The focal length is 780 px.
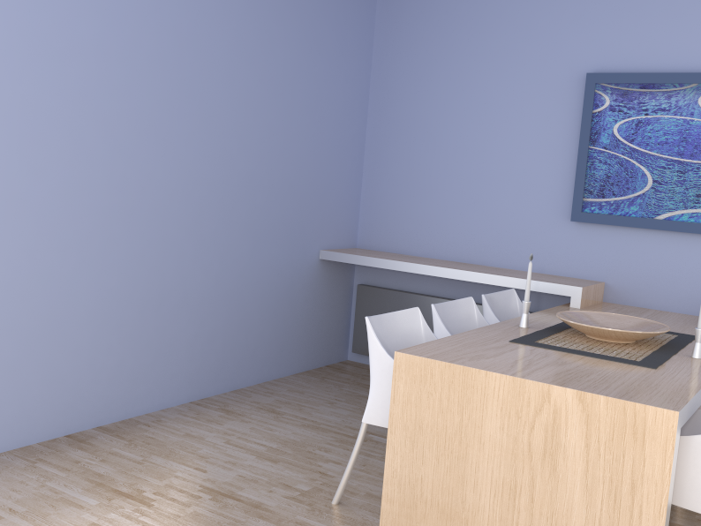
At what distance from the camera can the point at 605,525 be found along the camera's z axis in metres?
2.49

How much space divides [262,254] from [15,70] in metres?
1.91

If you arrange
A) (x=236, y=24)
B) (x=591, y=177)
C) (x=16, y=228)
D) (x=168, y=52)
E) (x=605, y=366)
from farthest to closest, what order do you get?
(x=591, y=177), (x=236, y=24), (x=168, y=52), (x=16, y=228), (x=605, y=366)

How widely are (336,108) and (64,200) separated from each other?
2.23 m

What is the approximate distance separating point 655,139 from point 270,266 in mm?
2435

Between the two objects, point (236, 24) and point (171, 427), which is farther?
point (236, 24)

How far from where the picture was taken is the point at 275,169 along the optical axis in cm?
486

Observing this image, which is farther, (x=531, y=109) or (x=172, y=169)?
(x=531, y=109)

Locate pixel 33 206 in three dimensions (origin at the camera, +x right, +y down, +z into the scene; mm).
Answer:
(-1404, -252, 3504)

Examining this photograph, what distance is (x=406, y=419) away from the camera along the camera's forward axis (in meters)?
2.88

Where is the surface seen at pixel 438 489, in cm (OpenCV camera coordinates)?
(32, 82, 282)

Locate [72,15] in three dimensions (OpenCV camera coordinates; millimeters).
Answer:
(-1246, -1112, 3547)

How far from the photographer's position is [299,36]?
16.1ft

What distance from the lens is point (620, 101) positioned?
4601 mm

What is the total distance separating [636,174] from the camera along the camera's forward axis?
4.57m

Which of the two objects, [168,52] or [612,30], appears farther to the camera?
[612,30]

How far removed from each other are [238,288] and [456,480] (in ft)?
7.53

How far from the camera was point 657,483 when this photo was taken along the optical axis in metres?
2.39

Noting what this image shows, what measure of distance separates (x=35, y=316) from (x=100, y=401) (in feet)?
1.99

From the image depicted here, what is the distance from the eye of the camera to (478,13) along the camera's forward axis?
5.14 metres

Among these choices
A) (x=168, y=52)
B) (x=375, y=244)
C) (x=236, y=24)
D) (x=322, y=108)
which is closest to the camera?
(x=168, y=52)

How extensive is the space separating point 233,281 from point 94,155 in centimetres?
123

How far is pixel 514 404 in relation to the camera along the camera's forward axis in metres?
2.64
